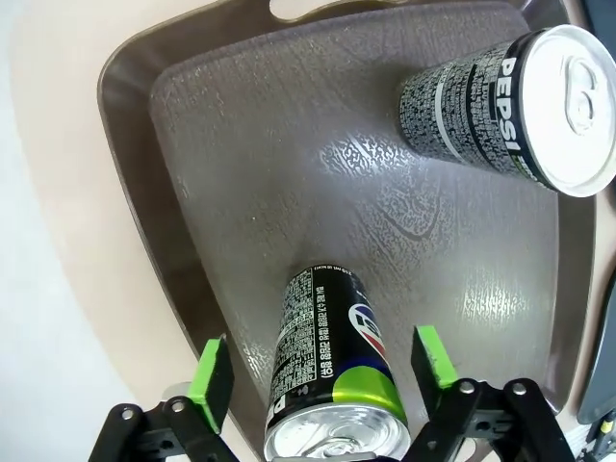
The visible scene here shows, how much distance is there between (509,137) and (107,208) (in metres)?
0.21

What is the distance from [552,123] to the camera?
0.07m

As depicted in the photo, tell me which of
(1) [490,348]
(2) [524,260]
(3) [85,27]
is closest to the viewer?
(3) [85,27]

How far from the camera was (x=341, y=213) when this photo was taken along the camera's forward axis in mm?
200

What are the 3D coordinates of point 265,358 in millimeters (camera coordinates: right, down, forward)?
(-30, 85, 230)

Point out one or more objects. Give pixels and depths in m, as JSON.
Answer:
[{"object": "brown tray", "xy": [318, 173], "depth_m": 0.193}]

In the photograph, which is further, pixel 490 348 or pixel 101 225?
pixel 490 348

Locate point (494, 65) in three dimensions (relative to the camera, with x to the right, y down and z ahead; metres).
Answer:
(0.056, -0.051, 0.086)

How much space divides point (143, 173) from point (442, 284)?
0.20 metres

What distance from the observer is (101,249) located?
0.667 feet

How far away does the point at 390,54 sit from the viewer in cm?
17.3

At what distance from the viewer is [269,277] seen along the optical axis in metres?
0.21

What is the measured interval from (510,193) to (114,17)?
274 mm

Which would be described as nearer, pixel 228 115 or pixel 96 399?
pixel 228 115

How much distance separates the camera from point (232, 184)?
0.631 feet

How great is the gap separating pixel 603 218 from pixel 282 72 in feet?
0.89

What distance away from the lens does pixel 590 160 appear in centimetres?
7.7

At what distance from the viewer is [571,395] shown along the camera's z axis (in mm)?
278
